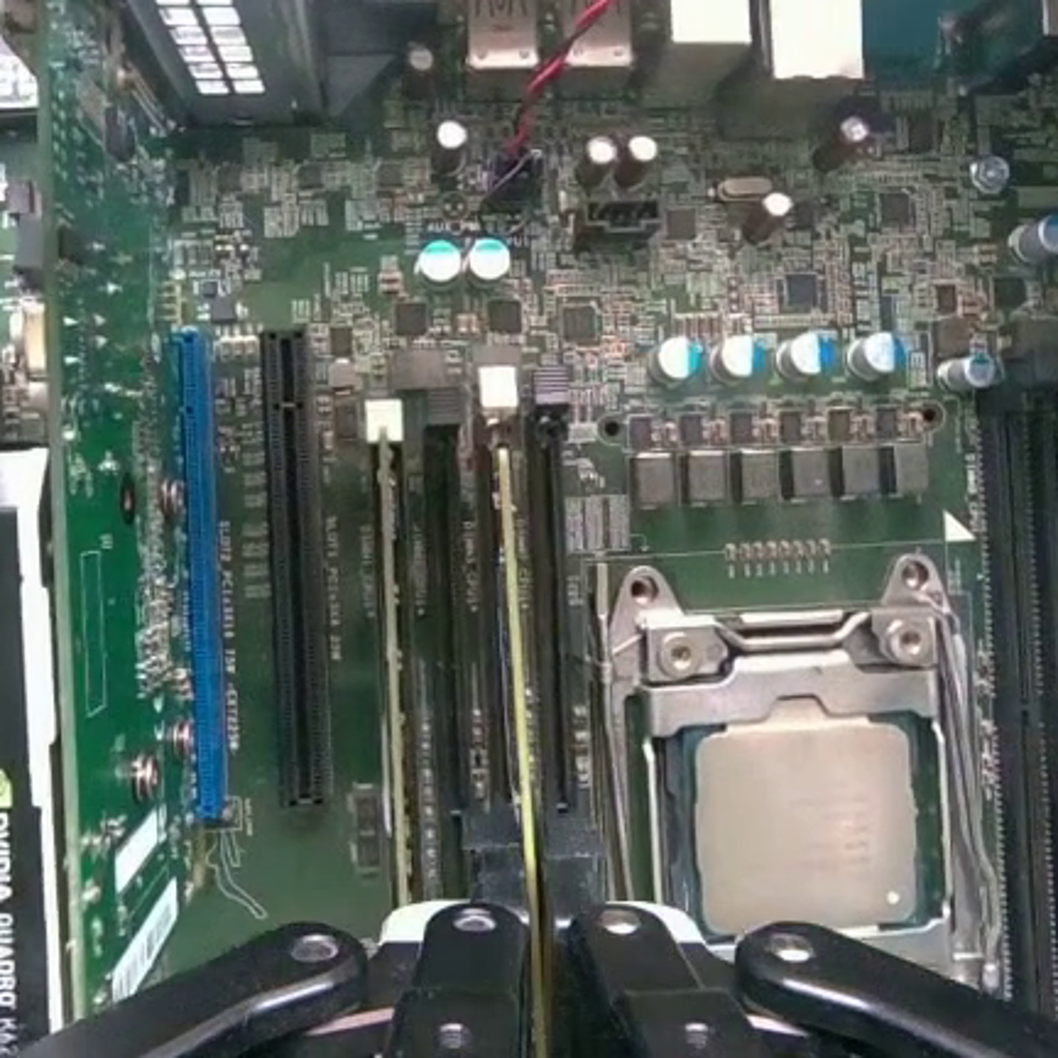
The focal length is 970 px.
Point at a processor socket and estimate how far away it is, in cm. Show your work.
Pixel: (802, 799)
Edges: (696, 821), (913, 806)
Size in pixels = √((913 − 696)² + (821 − 806)²) = 218 px
Real size ≈ 4.4 cm
Distance = focal length × real size ÷ size in pixels = 970 × 4.4 ÷ 218 = 19.6 cm
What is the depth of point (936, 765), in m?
0.193
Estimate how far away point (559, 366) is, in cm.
17.7
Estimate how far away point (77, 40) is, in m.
0.128
